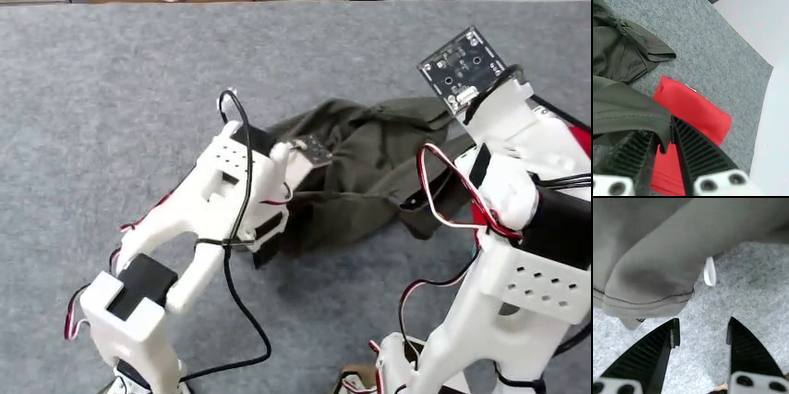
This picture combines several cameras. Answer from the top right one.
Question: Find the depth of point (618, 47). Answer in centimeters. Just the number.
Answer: 31.9

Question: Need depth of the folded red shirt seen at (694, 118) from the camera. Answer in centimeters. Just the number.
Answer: 32.1

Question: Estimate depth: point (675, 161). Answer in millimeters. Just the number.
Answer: 303

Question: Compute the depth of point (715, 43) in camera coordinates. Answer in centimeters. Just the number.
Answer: 48.1

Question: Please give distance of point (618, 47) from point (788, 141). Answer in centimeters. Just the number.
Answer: 47.1

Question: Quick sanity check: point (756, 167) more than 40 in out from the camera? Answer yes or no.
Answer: No

